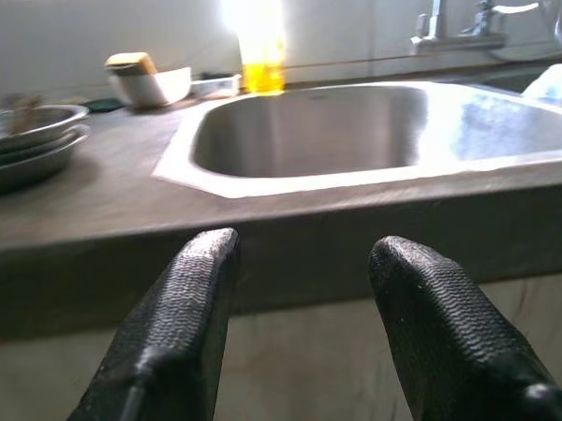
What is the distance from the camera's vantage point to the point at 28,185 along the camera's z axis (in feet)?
1.079

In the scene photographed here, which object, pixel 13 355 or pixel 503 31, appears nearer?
pixel 13 355

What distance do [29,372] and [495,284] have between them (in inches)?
14.73

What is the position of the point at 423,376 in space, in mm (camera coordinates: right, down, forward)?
(27, 32, 72)

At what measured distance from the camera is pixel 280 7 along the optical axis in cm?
68.7

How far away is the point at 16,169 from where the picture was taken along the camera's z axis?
30.7cm

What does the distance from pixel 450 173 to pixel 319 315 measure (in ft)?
0.474

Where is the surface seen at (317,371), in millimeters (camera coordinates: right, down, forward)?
(32, 141, 332)

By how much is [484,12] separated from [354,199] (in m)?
0.565

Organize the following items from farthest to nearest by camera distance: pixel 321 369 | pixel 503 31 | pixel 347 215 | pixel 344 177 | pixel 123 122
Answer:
1. pixel 503 31
2. pixel 123 122
3. pixel 321 369
4. pixel 344 177
5. pixel 347 215

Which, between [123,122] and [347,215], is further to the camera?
[123,122]

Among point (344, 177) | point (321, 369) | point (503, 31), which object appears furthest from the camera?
point (503, 31)

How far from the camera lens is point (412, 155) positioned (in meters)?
0.705

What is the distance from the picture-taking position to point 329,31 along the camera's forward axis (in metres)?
0.710

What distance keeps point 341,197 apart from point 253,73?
0.488 m

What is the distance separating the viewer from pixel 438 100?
644mm

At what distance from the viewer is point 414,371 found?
7.7cm

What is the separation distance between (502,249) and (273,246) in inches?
6.35

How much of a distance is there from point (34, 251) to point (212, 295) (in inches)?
8.51

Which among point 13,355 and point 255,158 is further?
point 255,158

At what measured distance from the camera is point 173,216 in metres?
0.251

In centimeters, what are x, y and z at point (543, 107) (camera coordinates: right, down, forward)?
(32.3, -12.7, 46.9)

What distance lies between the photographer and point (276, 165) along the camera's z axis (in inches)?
28.38
